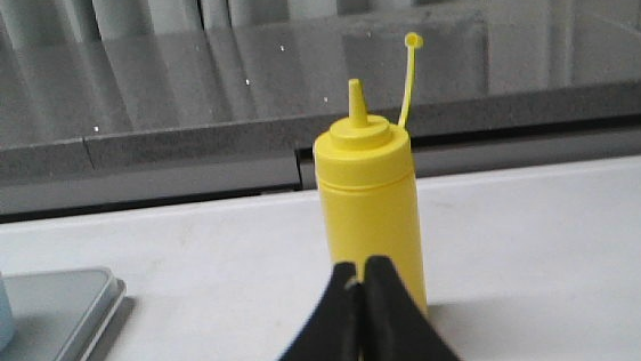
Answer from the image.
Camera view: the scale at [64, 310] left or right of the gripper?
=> left
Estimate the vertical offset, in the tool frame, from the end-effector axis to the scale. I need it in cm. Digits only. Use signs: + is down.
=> +20.3
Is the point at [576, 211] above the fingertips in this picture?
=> Yes.
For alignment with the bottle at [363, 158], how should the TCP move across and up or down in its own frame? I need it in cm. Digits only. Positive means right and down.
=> [-0.3, +4.9]
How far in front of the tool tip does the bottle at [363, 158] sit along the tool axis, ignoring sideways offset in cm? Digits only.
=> 20.4
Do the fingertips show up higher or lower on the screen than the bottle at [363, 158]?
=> Lower.
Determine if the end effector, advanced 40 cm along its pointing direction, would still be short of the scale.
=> No.
